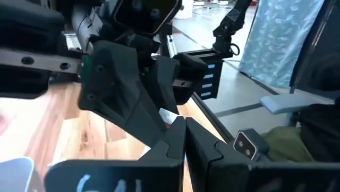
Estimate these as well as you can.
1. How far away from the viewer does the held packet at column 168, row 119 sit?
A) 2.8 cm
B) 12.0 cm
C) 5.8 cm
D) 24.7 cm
B
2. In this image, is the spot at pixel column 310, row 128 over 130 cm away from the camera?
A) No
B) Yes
A
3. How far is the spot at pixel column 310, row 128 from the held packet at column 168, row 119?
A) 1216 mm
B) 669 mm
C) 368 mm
B
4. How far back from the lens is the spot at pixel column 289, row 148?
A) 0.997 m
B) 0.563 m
B
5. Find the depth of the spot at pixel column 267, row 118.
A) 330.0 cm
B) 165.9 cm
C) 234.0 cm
B
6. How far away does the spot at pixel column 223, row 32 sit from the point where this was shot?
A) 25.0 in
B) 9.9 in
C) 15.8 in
A
